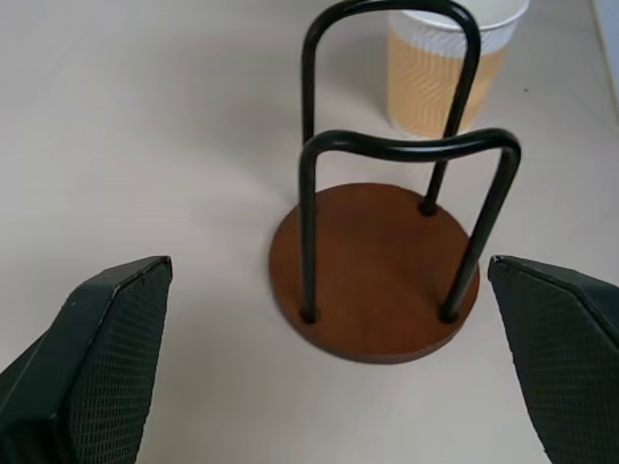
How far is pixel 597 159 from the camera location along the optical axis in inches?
12.27

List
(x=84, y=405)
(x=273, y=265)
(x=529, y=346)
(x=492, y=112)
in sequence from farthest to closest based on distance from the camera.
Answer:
1. (x=492, y=112)
2. (x=273, y=265)
3. (x=529, y=346)
4. (x=84, y=405)

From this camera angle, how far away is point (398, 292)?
252 millimetres

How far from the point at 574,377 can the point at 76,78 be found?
1.237 ft

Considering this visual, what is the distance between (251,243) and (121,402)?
205 millimetres

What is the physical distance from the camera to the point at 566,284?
8.2 centimetres

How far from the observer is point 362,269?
0.260m

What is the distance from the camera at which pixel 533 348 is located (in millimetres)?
91

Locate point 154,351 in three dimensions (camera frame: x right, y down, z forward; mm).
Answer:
(-27, 21, 90)

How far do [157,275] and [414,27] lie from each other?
227 mm

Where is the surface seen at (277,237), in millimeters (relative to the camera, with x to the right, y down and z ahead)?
(-17, 3, 273)

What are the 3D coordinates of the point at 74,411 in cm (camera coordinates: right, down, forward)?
(-2.8, 2.1, 5.9)

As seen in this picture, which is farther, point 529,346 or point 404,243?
point 404,243

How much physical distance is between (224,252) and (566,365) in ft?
0.693

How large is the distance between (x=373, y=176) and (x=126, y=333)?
0.245m

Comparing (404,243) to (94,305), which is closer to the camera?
(94,305)

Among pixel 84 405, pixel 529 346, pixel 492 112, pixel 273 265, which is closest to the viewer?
pixel 84 405

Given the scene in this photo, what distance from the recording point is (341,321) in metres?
0.244

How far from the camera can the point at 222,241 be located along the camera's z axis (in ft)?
0.910

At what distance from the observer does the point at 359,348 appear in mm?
235

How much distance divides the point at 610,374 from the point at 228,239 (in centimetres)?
22.5

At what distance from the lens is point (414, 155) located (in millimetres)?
148

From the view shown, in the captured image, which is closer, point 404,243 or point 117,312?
point 117,312
